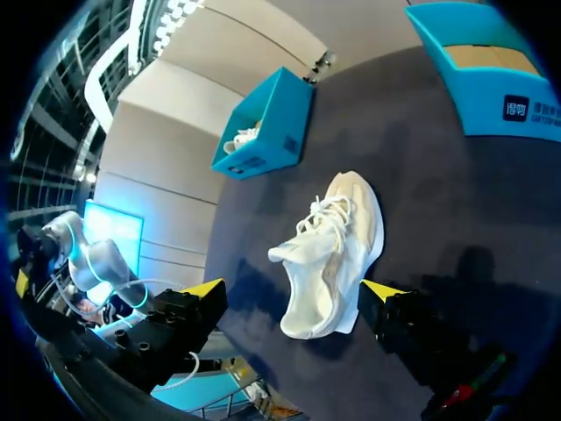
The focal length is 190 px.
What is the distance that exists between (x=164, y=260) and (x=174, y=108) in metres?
1.564

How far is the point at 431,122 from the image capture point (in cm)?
23.5

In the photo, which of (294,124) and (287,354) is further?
(294,124)

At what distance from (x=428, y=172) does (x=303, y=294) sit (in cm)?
28.7

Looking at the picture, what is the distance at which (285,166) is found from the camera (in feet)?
1.723

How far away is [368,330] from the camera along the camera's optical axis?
0.249 m

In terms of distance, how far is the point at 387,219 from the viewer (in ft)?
0.916

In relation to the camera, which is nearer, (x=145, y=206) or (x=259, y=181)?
(x=259, y=181)

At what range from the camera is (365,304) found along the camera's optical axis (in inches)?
3.95

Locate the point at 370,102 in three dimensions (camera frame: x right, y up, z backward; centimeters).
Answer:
(18.3, 26.8, -34.8)

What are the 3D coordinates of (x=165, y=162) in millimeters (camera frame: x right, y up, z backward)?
(-1213, 506, -1400)

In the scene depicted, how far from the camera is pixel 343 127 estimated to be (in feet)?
1.300

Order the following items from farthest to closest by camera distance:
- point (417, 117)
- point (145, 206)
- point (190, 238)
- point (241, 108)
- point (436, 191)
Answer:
point (190, 238), point (145, 206), point (241, 108), point (417, 117), point (436, 191)

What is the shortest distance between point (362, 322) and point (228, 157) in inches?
21.49

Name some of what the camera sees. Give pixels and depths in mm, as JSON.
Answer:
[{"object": "shoe", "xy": [333, 251], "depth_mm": 227}]

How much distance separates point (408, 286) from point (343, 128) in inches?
14.30

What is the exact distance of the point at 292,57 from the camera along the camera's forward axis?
1.675m

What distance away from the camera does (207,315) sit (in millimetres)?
83
